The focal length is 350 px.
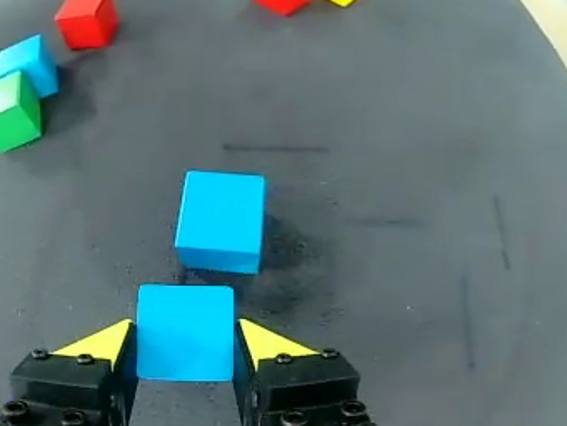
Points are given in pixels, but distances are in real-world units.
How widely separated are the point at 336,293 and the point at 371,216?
0.129ft

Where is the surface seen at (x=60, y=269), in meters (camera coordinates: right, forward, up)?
(-0.097, 0.132, -0.027)

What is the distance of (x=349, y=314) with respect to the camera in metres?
0.141

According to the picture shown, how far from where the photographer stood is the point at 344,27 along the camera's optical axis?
0.214 metres

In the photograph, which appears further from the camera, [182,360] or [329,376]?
[182,360]

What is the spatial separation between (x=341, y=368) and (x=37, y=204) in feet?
0.510

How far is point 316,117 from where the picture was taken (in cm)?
17.9

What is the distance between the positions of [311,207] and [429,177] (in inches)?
2.65

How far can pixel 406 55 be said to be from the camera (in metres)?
0.209

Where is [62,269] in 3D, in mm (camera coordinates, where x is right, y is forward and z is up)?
(-96, 132, -27)

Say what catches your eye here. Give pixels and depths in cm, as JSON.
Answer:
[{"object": "blue cube", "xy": [184, 331], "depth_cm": 9.6}, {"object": "worktop", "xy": [437, 192], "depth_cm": 16.9}]

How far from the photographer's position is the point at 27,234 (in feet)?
0.447

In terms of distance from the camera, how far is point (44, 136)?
15.9 cm

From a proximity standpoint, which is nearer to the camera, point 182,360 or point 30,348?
point 182,360

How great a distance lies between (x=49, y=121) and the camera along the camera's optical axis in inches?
6.44

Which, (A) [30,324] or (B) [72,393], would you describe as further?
(A) [30,324]

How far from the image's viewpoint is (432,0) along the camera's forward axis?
0.809 ft

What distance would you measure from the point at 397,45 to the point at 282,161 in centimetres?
12.7
